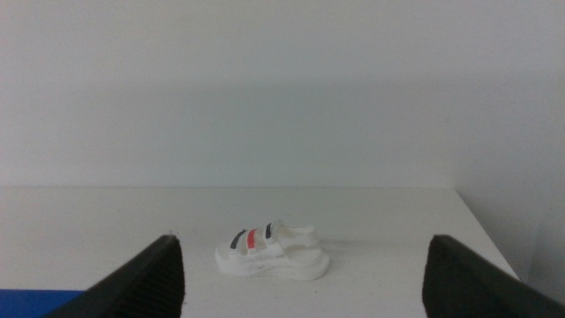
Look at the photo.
What's the depth of the small white thick-soled sandal near x=271, y=252 in this frame? Measure in centimetres.
43.1

Measure the width of the small white thick-soled sandal near x=271, y=252 from the image. Measure in centimetres.
5.9

wondering how long the small white thick-soled sandal near x=271, y=252 is
Measure in centimetres.
12.3

